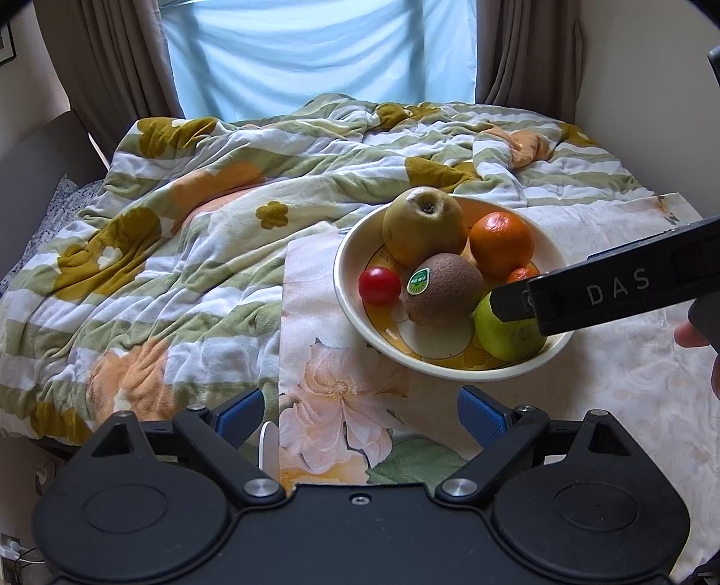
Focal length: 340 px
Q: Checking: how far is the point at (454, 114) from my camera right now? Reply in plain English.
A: It's about 93.4 cm away.
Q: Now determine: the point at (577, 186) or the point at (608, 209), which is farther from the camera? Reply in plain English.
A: The point at (577, 186) is further away.
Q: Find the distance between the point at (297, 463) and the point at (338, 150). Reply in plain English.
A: Straight line: 76.7 cm.
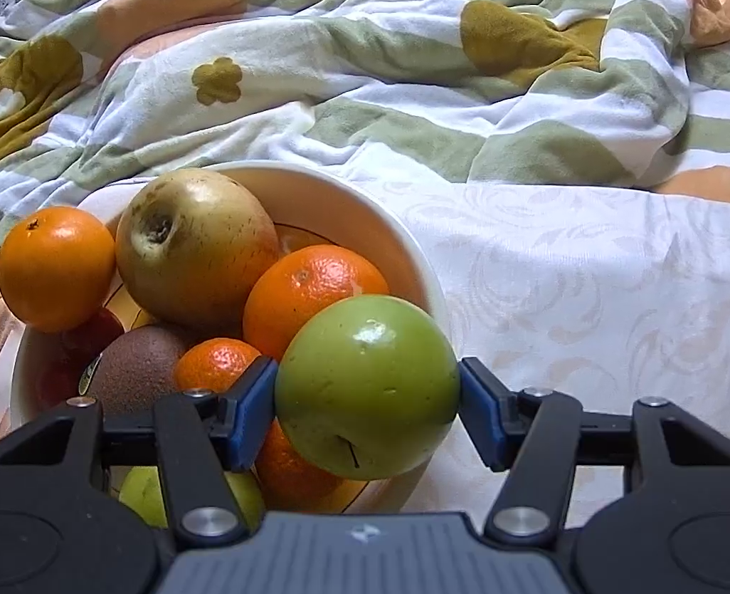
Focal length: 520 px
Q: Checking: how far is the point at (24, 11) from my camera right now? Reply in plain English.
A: It's about 70.8 cm away.
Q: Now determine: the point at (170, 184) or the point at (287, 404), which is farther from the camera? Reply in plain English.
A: The point at (170, 184) is further away.
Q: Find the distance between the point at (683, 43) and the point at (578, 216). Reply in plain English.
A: Straight line: 46.2 cm.
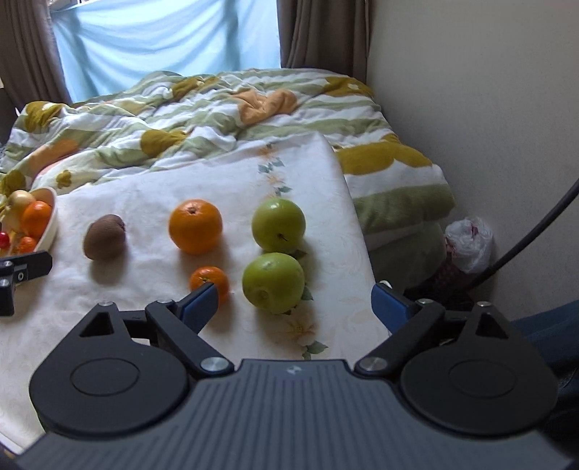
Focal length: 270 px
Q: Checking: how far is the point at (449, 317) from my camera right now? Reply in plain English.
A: It's about 7.8 cm away.
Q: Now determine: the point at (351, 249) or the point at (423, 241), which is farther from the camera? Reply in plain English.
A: The point at (423, 241) is further away.
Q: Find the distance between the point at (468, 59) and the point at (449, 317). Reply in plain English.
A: Straight line: 75.2 cm.
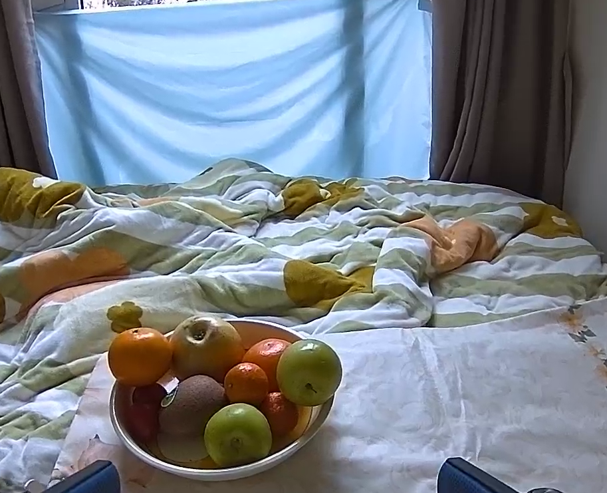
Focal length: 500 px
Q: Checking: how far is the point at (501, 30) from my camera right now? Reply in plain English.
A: It's about 131.1 cm away.
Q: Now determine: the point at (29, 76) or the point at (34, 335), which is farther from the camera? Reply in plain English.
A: The point at (29, 76) is further away.
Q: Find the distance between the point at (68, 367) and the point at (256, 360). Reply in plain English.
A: Straight line: 48.5 cm.
